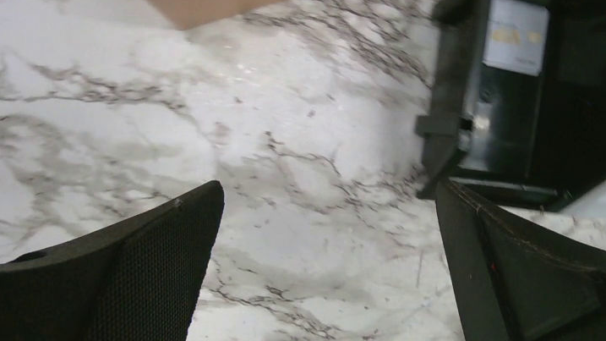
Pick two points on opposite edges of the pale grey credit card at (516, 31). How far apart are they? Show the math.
True size ≈ 5.7 cm
Endpoints: (511, 70), (521, 1)
Size in pixels = √((521 − 511)² + (70 − 1)²) = 70 px
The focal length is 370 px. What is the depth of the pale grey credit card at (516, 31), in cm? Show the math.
Distance from the camera = focal length × true size ÷ size in pixels = 370 × 5.7 ÷ 70 = 30.1 cm
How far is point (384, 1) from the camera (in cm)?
28.9
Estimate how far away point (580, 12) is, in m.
0.28
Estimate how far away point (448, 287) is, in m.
0.31
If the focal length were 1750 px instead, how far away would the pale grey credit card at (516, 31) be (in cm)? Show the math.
Distance from the camera = focal length × true size ÷ size in pixels = 1750 × 5.7 ÷ 70 = 142.5 cm
